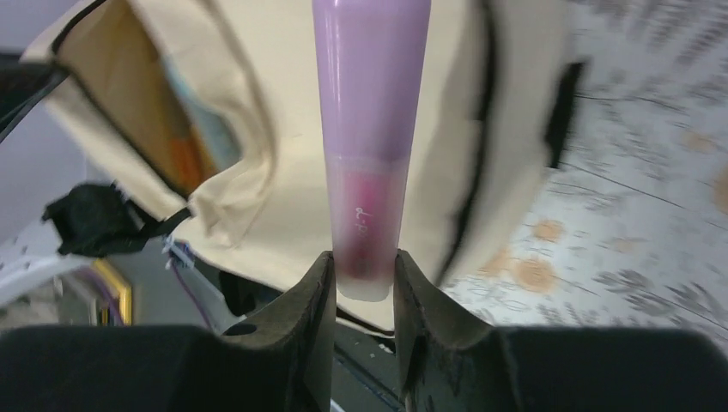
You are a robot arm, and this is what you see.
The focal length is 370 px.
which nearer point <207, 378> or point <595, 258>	point <207, 378>
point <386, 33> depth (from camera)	7.5 cm
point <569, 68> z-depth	24.9 cm
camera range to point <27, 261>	41.2 cm
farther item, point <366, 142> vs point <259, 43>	point <259, 43>
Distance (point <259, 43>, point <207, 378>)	23.7 cm
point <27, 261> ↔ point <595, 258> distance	56.5 cm
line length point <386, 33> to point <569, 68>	22.7 cm
